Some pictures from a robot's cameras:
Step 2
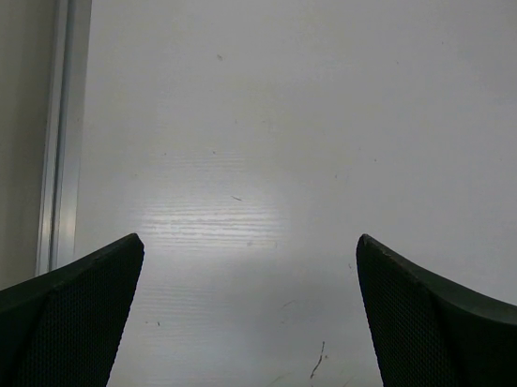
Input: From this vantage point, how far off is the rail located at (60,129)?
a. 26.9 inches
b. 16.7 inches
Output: b
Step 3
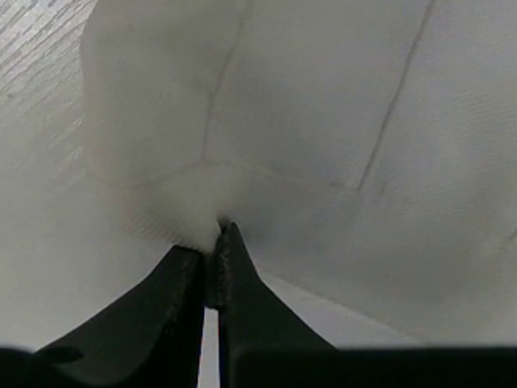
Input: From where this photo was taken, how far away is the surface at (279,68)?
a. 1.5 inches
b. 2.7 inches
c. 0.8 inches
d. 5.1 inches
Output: d
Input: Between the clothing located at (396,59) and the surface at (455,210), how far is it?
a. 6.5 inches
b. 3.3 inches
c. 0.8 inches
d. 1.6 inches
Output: d
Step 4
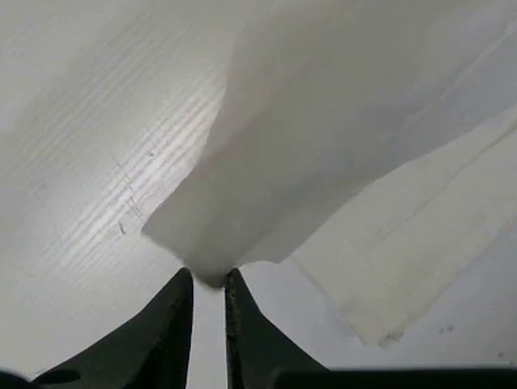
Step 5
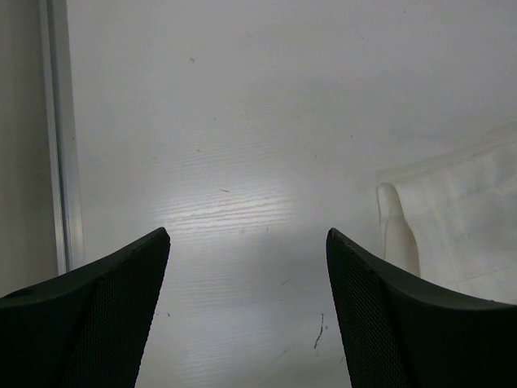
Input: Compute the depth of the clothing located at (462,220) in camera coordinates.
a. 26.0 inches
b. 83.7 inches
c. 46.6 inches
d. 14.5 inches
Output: d
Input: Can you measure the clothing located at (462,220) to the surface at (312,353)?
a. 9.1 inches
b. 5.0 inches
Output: a
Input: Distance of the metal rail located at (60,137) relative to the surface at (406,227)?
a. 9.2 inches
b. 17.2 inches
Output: b
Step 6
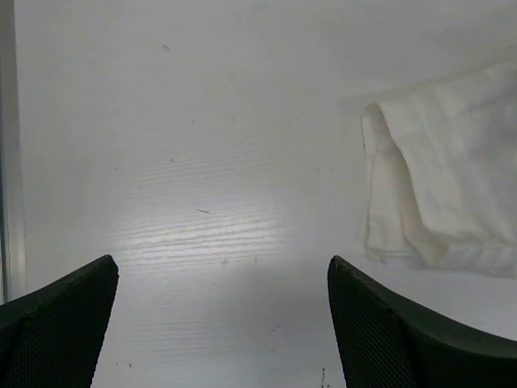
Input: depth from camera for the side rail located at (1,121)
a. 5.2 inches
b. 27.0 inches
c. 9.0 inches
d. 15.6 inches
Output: d
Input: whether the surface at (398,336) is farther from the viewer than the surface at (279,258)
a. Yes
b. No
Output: b
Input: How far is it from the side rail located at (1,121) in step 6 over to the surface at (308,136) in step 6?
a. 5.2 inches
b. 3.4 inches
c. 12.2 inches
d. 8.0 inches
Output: c
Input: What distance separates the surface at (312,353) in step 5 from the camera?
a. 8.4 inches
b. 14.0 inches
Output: b
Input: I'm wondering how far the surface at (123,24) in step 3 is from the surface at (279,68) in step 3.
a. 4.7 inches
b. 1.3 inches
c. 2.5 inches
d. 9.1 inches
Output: b
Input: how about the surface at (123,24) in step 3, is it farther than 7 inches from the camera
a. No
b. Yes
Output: a
